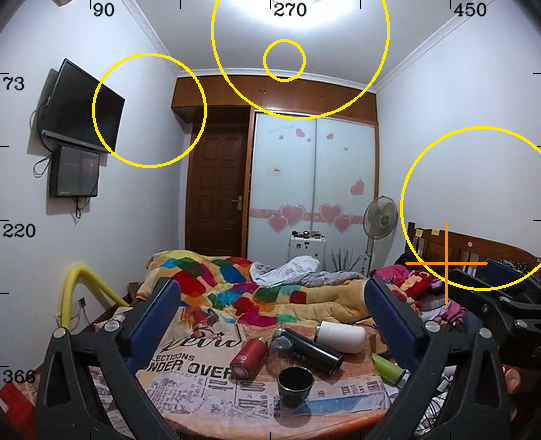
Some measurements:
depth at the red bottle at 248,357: 0.4 m
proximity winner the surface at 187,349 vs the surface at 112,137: The surface at 187,349
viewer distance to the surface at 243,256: 2.5 m
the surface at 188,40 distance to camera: 1.5 m
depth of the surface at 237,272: 1.3 m
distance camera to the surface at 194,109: 2.4 m
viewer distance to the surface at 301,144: 2.4 m
